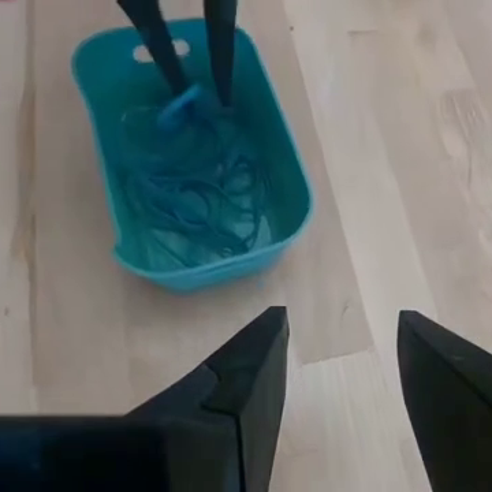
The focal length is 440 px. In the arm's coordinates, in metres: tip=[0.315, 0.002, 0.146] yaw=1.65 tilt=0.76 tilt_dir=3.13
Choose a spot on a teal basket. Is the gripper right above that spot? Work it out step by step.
Teal basket: pixel (120, 82)
Spot straight below the gripper: (296, 389)
Gap right in the picture ≈ -0.114 m
Gap up in the picture ≈ 0.179 m
Picture right, in the arm's axes = (cos(yaw), sin(yaw)) = (cos(1.65), sin(1.65)) = (-0.079, 0.997)
Picture up, in the arm's axes = (-sin(yaw), cos(yaw)) = (-0.997, -0.079)
Move = gap right × picture right + gap up × picture up = -0.114 × (-0.079, 0.997) + 0.179 × (-0.997, -0.079) = (-0.169, -0.128) m
Goal = tip + move = (0.315, 0.002) + (-0.169, -0.128) = (0.146, -0.126) m
Length of the move = √((-0.169)² + (-0.128)²) = 0.212 m
Lined up (within 0.02 m)? 0.212 ≥ 0.02, so no
